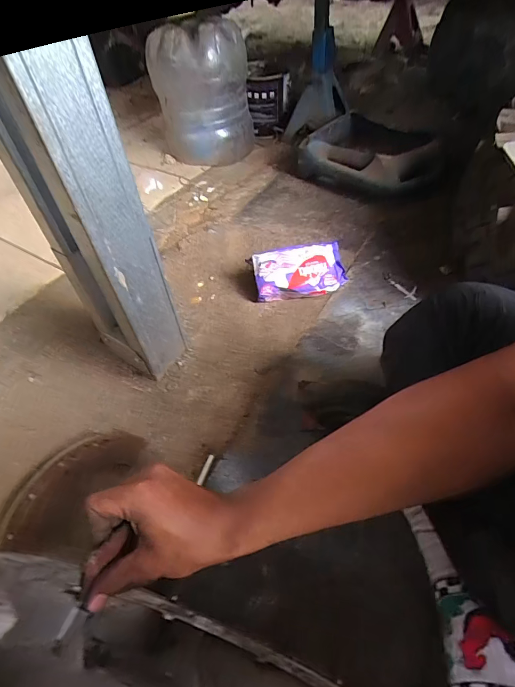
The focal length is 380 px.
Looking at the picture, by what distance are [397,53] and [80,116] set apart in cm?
131.3

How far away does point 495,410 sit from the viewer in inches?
10.55

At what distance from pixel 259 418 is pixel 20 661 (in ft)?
1.144

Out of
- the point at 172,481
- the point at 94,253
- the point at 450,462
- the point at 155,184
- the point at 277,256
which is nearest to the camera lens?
the point at 450,462

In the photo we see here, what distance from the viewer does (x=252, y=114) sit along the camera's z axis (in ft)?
3.269

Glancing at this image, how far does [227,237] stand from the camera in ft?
2.643

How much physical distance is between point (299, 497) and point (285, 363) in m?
0.309

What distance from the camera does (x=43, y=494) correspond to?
0.468 m

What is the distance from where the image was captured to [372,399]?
0.424m

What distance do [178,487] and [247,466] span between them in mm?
184

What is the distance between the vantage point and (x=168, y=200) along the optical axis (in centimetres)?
88.4

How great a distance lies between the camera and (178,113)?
905 mm

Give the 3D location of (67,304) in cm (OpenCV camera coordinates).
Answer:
(-34.3, -7.1, 67.7)

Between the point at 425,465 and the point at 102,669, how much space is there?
1.013ft

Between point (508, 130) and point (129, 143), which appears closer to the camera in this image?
point (508, 130)

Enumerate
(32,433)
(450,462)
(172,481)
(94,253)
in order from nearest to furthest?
(450,462) → (172,481) → (94,253) → (32,433)

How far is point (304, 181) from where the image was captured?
0.906 metres

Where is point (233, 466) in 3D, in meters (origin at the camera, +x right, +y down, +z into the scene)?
(-0.032, 0.164, 0.501)

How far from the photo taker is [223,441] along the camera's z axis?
525 mm

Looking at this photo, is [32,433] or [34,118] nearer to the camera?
[34,118]

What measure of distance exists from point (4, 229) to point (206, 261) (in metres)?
0.474

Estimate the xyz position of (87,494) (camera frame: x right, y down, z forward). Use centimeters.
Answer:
(-21.8, 19.4, 48.3)

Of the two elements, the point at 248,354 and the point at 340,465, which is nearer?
the point at 340,465
